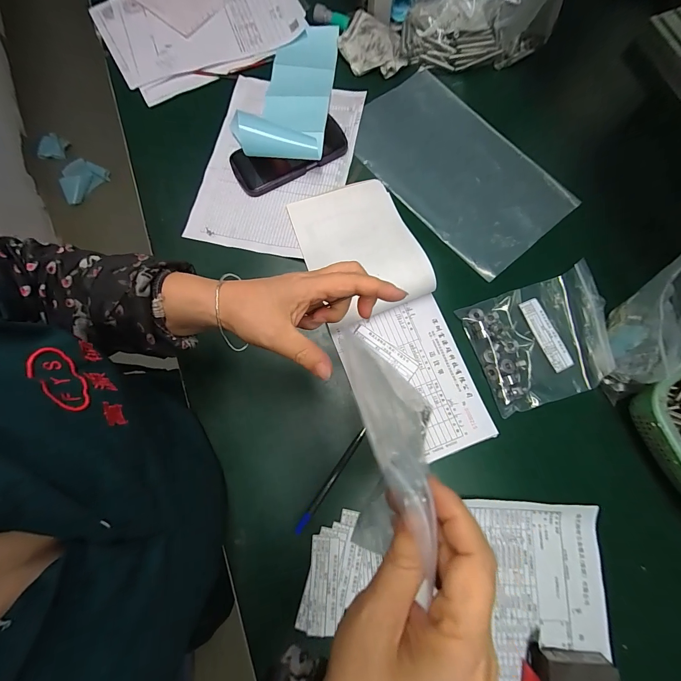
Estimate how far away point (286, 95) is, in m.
0.461
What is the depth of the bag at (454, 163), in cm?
48.4
